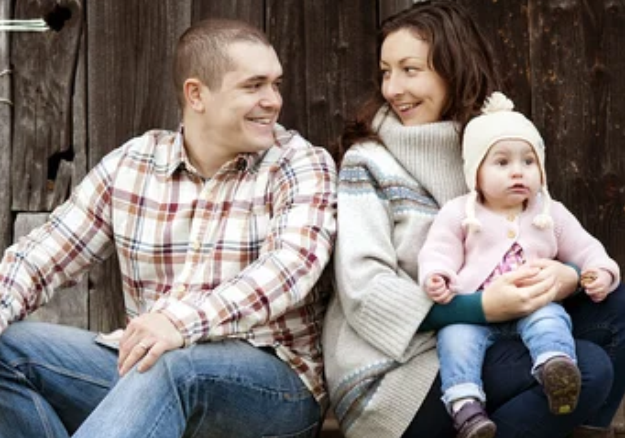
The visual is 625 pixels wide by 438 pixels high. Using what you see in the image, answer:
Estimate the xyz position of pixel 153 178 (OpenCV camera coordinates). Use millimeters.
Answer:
(-447, -113, 3547)

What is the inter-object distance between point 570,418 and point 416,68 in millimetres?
1046

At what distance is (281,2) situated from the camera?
13.2 ft

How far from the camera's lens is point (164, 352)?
3.07m

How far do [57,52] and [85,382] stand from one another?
1194 millimetres

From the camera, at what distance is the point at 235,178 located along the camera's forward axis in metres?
3.52

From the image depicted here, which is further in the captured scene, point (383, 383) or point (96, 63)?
point (96, 63)

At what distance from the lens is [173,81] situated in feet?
13.0

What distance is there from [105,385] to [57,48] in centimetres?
121

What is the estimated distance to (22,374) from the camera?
332 cm

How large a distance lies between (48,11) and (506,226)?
1.66 metres

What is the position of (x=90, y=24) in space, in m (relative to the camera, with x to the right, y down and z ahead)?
(-0.70, -0.62, 4.05)

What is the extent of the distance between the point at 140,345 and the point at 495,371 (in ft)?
2.98

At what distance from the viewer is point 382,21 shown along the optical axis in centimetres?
401

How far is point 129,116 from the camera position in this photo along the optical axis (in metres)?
4.04

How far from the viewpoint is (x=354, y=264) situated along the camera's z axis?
3.34 metres

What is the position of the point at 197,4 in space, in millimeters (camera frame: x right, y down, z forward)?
(-366, -678, 4039)

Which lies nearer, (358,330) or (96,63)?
(358,330)

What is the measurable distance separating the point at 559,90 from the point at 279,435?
1.47 meters

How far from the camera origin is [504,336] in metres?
3.29
